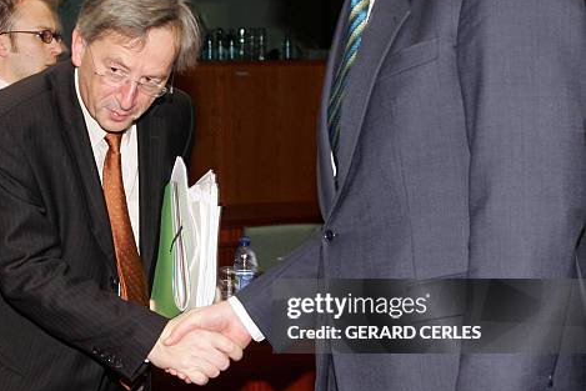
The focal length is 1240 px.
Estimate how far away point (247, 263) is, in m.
4.059
